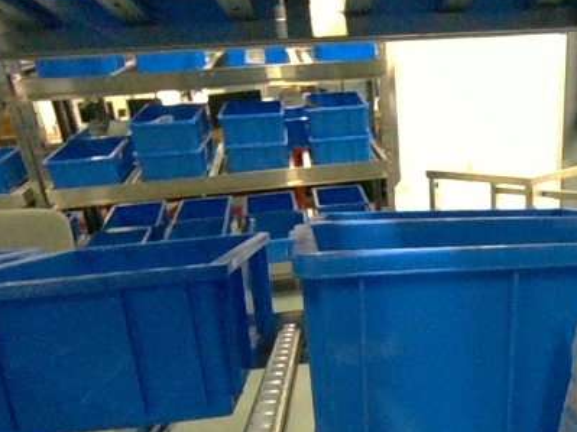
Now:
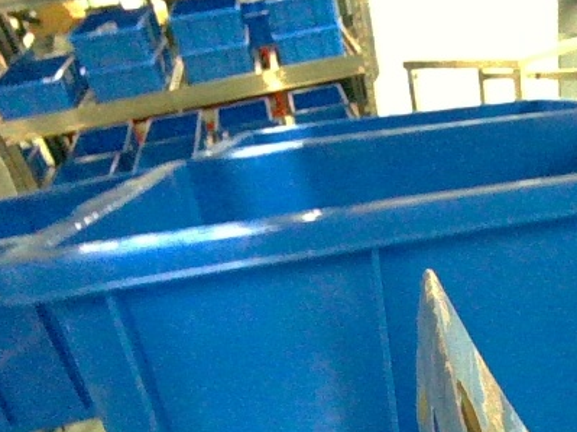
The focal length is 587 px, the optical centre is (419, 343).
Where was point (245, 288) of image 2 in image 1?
[436, 286]
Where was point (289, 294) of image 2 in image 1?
[461, 293]
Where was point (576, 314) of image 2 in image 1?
out of view
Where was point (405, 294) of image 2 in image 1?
[530, 301]
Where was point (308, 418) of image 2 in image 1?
[454, 380]
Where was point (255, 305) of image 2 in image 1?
[440, 298]
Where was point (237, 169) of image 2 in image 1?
[339, 235]
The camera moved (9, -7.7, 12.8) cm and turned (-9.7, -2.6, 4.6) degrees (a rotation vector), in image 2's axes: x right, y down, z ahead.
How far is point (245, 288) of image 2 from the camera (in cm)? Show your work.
Match in image 1: (436, 286)
Lens distortion: small
Corrected for the turn = (436, 286) rotated by (9.7, 2.6, -4.6) degrees = (455, 181)
Parallax in x = 455 - 245 = 210 px
Pixels from centre = 455 - 419 = 36 px
Depth = (focal length × move right - pixels from centre × move ahead) / parallax = (587 × 9 - 36 × 12.8) / 210 = (5283 - 460.8) / 210 = 4822.2 / 210 = 23.0 cm
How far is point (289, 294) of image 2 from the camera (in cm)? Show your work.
Match in image 1: (461, 293)
Lens distortion: small
Corrected for the turn = (461, 293) rotated by (9.7, 2.6, -4.6) degrees = (481, 186)
Parallax in x = 481 - 289 = 192 px
Pixels from centre = 481 - 419 = 62 px
Depth = (focal length × move right - pixels from centre × move ahead) / parallax = (587 × 9 - 62 × 12.8) / 192 = (5283 - 793.6) / 192 = 4489.4 / 192 = 23.4 cm
